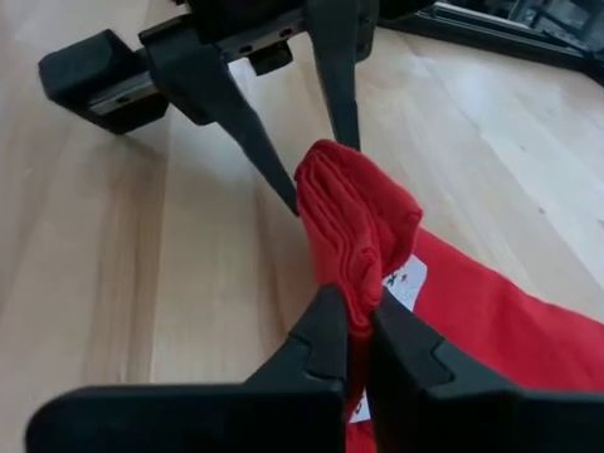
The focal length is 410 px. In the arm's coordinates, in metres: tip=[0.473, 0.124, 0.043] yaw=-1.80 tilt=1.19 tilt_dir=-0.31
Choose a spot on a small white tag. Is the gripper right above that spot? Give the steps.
Small white tag: pixel (409, 283)
Spot straight below the gripper: (357, 297)
Error right in the image ≈ 0.040 m
Error up in the image ≈ 0.049 m
Image right, in the arm's axes = (cos(yaw), sin(yaw)) = (cos(-1.80), sin(-1.80)) = (-0.227, -0.974)
Image up, in the arm's axes = (-sin(yaw), cos(yaw)) = (0.974, -0.227)
Move = error right × image right + error up × image up = 0.040 × (-0.227, -0.974) + 0.049 × (0.974, -0.227) = (0.039, -0.050) m
Goal = tip + move = (0.473, 0.124) + (0.039, -0.050) = (0.512, 0.074) m
Length of the move = √(0.039² + (-0.050)²) = 0.063 m
Lined up (within 0.02 m)? 0.063 ≥ 0.02, so no
